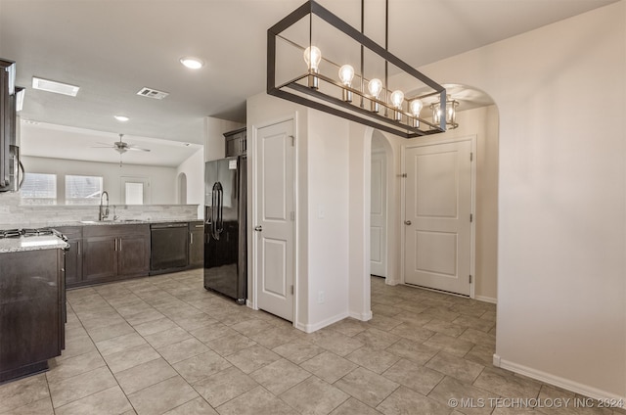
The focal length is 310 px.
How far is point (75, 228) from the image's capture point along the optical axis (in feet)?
14.7

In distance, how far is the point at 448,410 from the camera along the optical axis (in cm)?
183

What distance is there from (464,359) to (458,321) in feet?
2.83

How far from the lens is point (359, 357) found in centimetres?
245

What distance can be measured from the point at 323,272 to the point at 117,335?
201 cm

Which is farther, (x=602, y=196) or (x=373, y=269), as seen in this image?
(x=373, y=269)

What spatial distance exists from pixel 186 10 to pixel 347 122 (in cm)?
184

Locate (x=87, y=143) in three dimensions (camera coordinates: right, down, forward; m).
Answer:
(-4.68, -1.33, 6.43)

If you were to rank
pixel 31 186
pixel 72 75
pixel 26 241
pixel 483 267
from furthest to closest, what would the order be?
pixel 31 186 → pixel 483 267 → pixel 72 75 → pixel 26 241

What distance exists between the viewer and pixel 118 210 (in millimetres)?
5586

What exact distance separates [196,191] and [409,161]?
5.16m

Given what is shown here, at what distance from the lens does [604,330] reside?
1966 millimetres

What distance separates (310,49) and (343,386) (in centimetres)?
202

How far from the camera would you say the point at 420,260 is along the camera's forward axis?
14.9ft

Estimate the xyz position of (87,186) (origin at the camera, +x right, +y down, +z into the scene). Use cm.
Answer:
(-531, -49, 730)

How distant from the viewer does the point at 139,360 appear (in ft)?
7.95

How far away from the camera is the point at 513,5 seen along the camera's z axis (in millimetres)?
1927

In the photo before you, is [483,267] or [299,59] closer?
[299,59]

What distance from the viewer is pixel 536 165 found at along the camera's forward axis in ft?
7.23

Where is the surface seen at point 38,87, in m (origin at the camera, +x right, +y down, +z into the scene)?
(-2.92, -1.28, 3.30)

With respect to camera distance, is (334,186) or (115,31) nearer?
(115,31)

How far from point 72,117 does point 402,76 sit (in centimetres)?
464

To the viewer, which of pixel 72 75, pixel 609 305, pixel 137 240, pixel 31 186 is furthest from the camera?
pixel 31 186
